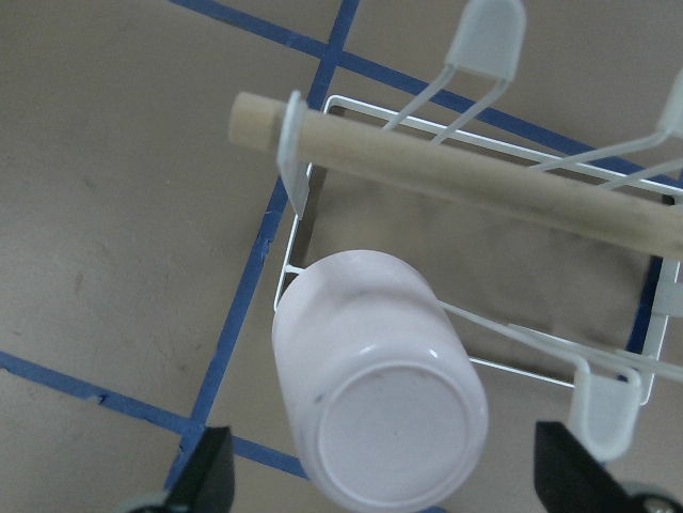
Pixel x=395, y=336 and pixel x=43, y=466: which one is nearer to the camera? pixel x=395, y=336
Does the wooden rod located at x=479, y=176 appear deeper in the image than pixel x=353, y=71? nope
How distant is the wooden rod located at x=479, y=176 from the pale pink IKEA cup located at x=378, y=429? 2.9 in
How far does the camera sit from the pale pink IKEA cup located at x=378, y=429? 5.5 in
Give me the direct distance from pixel x=353, y=71 to pixel x=43, y=466. 11.6 in
